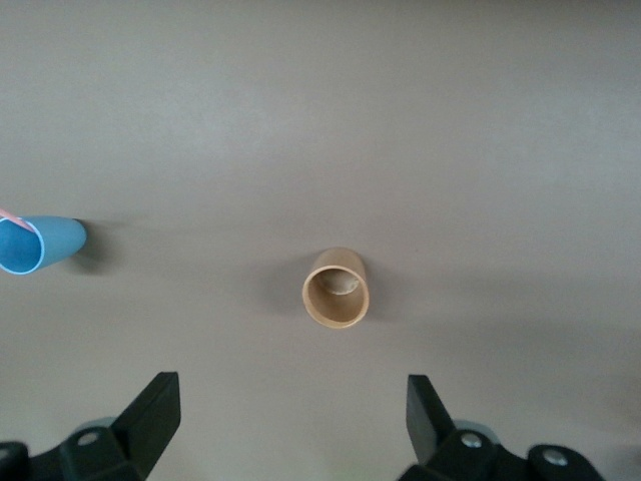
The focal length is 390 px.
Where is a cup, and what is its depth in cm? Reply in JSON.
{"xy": [56, 237], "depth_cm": 54.4}
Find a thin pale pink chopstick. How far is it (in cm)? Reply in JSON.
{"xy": [10, 215], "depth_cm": 49.1}
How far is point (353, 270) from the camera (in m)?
0.48
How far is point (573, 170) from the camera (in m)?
0.55
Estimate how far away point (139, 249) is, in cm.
61.9
